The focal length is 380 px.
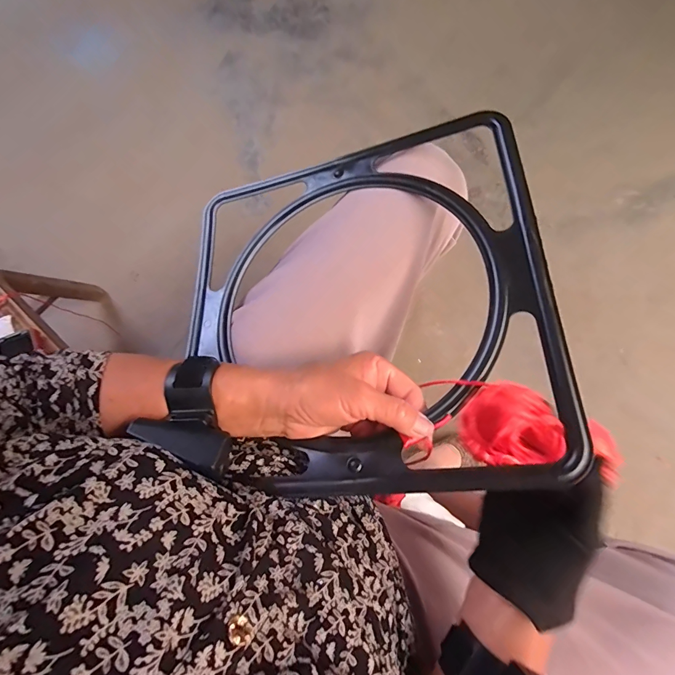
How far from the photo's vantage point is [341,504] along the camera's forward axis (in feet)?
1.08

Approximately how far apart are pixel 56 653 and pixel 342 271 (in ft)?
1.05

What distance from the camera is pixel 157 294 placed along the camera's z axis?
0.92 m

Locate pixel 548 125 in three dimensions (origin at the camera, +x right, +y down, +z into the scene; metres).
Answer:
(0.561, -0.563, 1.016)

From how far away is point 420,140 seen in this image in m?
0.38

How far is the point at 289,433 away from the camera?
30.4 centimetres

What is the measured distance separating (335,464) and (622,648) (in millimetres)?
318

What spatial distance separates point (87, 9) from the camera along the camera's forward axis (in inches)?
61.38

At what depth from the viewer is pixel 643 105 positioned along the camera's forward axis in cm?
103.7

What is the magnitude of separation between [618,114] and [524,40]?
34.1 centimetres

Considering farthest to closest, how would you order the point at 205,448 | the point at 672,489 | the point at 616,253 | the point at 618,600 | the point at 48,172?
the point at 48,172, the point at 616,253, the point at 672,489, the point at 618,600, the point at 205,448

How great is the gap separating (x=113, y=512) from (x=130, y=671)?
0.216 ft

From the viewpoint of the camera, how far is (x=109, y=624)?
0.513ft

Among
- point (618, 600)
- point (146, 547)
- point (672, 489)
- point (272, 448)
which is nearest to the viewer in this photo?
point (146, 547)

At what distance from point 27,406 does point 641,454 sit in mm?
1026

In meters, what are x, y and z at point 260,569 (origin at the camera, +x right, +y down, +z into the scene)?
(-0.043, 0.129, 0.213)

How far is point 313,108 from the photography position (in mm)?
1014

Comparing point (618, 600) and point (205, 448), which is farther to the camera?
point (618, 600)

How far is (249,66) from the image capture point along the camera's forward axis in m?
1.06

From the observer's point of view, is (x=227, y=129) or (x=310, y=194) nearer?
(x=310, y=194)

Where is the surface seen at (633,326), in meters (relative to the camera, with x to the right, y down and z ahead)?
(0.668, -0.026, 0.862)

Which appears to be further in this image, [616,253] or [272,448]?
[616,253]

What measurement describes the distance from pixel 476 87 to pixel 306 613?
4.081 feet
